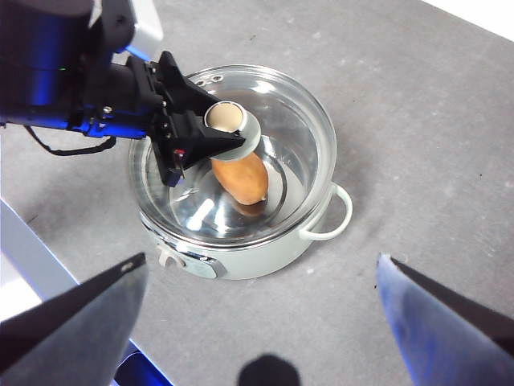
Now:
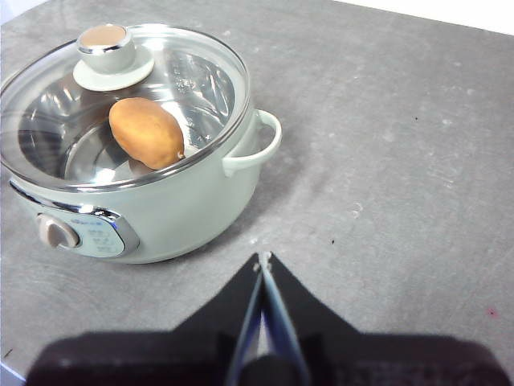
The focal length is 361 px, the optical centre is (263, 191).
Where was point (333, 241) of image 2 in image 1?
[376, 286]
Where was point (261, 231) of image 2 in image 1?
[317, 263]
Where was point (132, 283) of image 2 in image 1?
[213, 287]
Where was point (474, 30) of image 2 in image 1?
out of view
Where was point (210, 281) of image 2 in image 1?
[271, 299]
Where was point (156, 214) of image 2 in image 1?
[243, 262]
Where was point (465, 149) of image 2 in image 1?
out of view
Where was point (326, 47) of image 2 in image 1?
[413, 70]
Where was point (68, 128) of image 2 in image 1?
hidden
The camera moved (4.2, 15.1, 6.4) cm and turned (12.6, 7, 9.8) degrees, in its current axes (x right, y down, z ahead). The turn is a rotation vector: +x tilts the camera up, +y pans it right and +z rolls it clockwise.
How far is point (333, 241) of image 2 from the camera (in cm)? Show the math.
Match in image 1: (376, 286)
Lens distortion: small
With the camera's turn undone = (376, 286) rotated by (-12.6, -7, -9.8) degrees = (358, 354)
Shift in y = 354 - 241 = 113 px
Pixels from centre = 354 - 191 = 163 px
Depth = (focal length * move down - pixels from centre * move ahead) / shift = (361 * 15.1 - 163 * 6.4) / 113 = (5451.1 - 1043.2) / 113 = 4407.9 / 113 = 39.0 cm
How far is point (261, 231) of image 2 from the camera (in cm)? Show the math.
Match in image 1: (317, 263)
Lens distortion: small
With the camera's turn undone = (317, 263) rotated by (-12.6, -7, -9.8) degrees = (294, 342)
Shift in y = 342 - 231 = 111 px
Pixels from centre = 342 - 191 = 151 px
Depth = (focal length * move down - pixels from centre * move ahead) / shift = (361 * 15.1 - 151 * 6.4) / 111 = (5451.1 - 966.4) / 111 = 4484.7 / 111 = 40.4 cm
